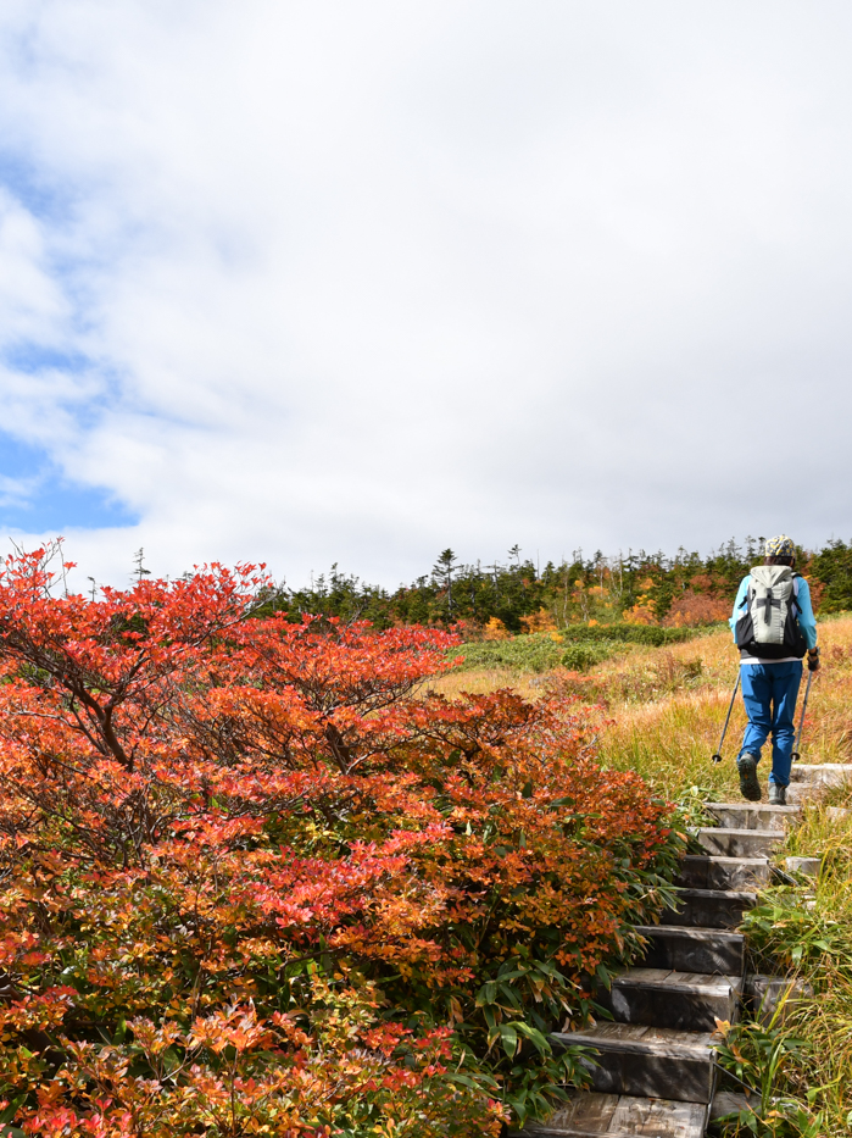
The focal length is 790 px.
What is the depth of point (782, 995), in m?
4.273
